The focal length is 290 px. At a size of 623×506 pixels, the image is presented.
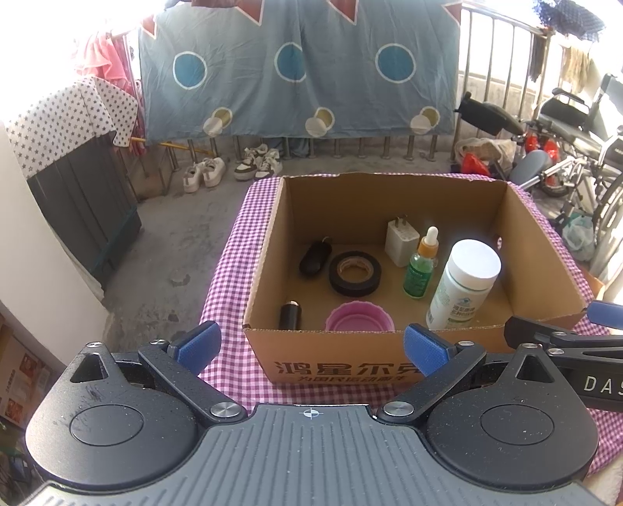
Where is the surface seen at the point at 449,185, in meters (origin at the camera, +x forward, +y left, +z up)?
(0.324, -0.167, 0.087)

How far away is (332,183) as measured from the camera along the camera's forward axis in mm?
337

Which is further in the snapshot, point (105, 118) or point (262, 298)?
point (105, 118)

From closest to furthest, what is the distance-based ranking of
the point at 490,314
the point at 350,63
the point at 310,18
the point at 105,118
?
the point at 490,314, the point at 105,118, the point at 310,18, the point at 350,63

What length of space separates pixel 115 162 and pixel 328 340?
3.744ft

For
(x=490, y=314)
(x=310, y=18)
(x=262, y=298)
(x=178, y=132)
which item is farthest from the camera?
(x=178, y=132)

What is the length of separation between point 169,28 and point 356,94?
40.34 inches

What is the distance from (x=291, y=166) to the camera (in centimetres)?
150.9

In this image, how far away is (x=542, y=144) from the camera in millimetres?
1101

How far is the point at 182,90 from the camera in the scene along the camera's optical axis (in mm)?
1222

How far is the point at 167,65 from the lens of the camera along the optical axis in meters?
1.117

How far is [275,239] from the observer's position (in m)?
0.277

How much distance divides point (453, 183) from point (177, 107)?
4.851 feet

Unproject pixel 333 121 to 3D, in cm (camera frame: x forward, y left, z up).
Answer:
(138.4, -10.2, 69.1)

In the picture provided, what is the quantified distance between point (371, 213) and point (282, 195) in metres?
0.118

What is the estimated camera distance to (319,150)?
61.12 inches

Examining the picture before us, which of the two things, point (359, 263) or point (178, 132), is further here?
point (178, 132)

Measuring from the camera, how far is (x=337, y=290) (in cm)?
33.7

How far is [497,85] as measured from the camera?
1.200 meters

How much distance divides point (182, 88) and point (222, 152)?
17.67 inches

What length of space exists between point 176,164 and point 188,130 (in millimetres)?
247

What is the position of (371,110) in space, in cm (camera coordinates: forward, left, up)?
(133.8, -29.3, 74.0)
